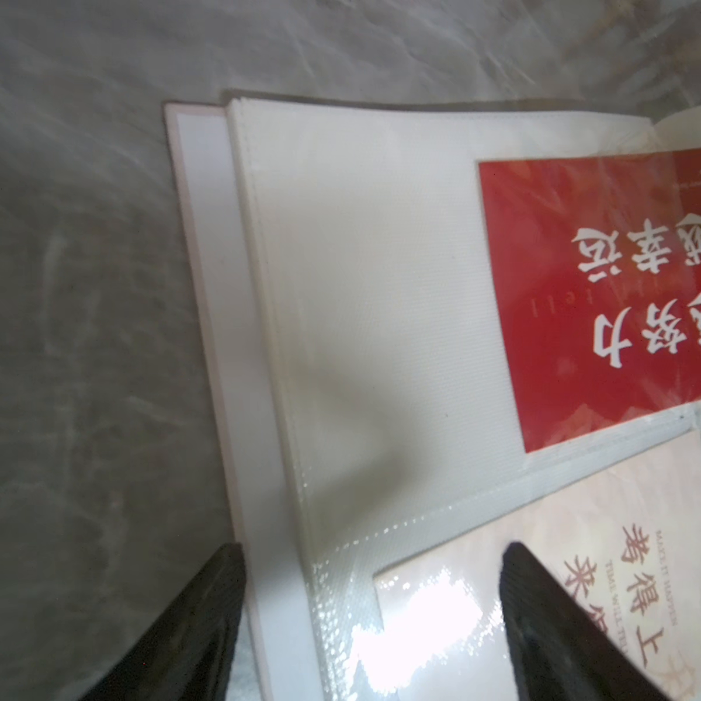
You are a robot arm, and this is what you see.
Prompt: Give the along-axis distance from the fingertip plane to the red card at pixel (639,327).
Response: 7.4 cm from the fingertips.

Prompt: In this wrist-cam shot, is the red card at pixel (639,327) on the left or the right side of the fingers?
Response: It's right for the red card at pixel (639,327).

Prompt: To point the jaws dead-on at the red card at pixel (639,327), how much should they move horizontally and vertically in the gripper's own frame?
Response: Move 10.3 cm right and 2.6 cm up.

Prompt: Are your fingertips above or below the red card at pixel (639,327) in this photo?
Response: The fingertips appear below the red card at pixel (639,327) in the photo.

